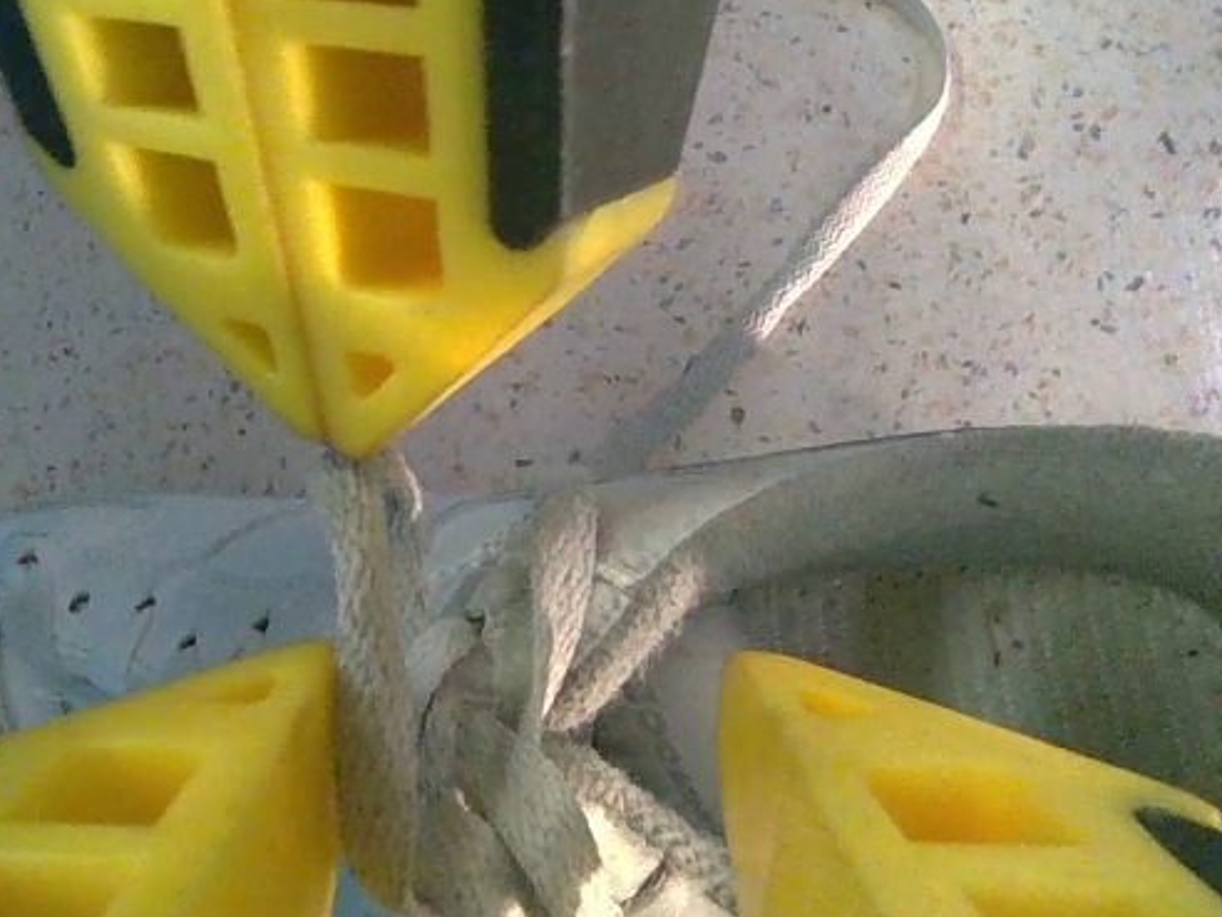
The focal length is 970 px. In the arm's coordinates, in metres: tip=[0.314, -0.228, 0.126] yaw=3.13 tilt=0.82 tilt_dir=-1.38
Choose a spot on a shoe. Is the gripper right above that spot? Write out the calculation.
Shoe: at (1101, 592)
Going straight down, the gripper lands at: (552, 703)
Offset right in the picture ≈ 0.078 m
Offset up in the picture ≈ 0.017 m
Picture right, in the arm's axes = (cos(yaw), sin(yaw)) = (cos(3.13), sin(3.13)) = (-1.000, 0.012)
Picture up, in the arm's axes = (-sin(yaw), cos(yaw)) = (-0.012, -1.000)
Move = offset right × picture right + offset up × picture up = 0.078 × (-1.000, 0.012) + 0.017 × (-0.012, -1.000) = (-0.078, -0.016) m
New position = tip + move = (0.314, -0.228) + (-0.078, -0.016) = (0.236, -0.244) m
Distance to move = √((-0.078)² + (-0.016)²) = 0.080 m
Lined up (within 0.02 m)? 0.080 ≥ 0.02, so no
